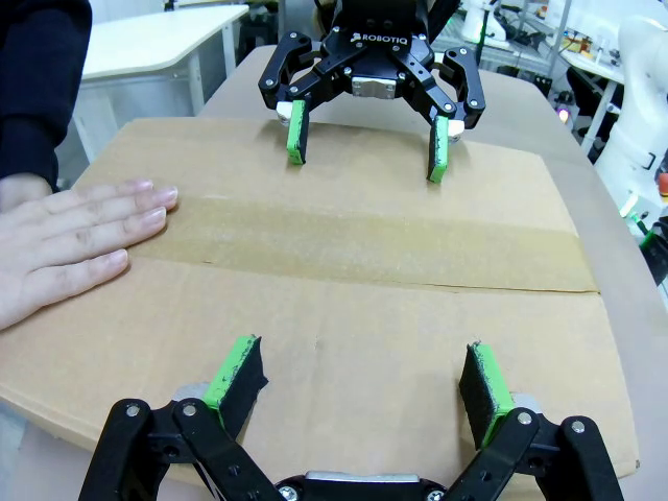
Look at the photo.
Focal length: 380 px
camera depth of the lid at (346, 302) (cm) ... 17.2
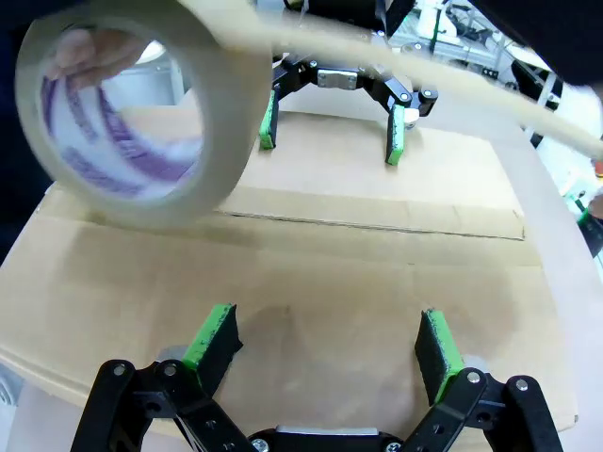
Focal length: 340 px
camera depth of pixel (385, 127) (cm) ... 26.6
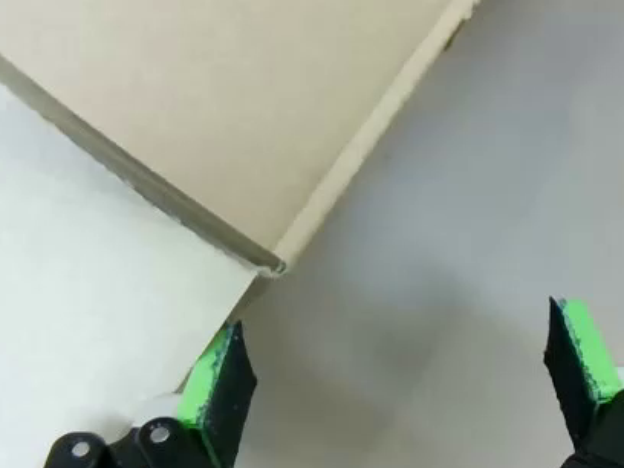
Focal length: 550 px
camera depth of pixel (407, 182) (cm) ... 25.6
